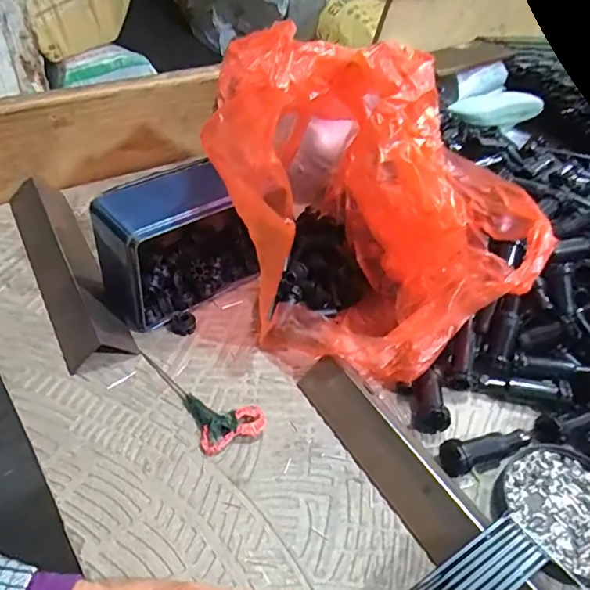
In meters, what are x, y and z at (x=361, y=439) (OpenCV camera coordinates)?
(0.046, 0.100, 0.350)

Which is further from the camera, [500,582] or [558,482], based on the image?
[558,482]

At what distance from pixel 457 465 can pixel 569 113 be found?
616 millimetres

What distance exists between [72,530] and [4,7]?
2.125 metres

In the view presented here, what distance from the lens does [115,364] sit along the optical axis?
0.379 meters

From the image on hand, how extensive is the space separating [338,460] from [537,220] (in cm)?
21.9

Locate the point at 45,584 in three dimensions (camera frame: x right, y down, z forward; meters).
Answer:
(-0.119, 0.138, 0.242)

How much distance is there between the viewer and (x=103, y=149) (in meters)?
0.543

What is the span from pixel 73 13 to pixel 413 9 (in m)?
1.881

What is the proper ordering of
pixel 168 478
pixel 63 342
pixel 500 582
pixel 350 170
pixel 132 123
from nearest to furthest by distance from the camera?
pixel 500 582, pixel 168 478, pixel 63 342, pixel 350 170, pixel 132 123

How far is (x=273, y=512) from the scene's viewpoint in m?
0.310

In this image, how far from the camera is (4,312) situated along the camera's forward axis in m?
0.406

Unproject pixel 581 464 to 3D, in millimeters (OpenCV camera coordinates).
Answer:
(199, 118, 350)

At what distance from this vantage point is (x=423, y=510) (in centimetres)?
31.5

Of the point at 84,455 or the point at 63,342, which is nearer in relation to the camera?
the point at 84,455

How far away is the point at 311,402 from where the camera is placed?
1.226ft

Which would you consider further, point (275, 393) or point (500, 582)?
point (275, 393)

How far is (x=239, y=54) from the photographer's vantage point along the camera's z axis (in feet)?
1.250

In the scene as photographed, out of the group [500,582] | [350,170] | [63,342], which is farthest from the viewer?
[350,170]

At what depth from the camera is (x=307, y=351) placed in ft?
1.299

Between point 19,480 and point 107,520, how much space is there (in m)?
1.066

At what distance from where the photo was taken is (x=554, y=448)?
0.356 meters

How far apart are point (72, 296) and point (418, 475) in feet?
0.942
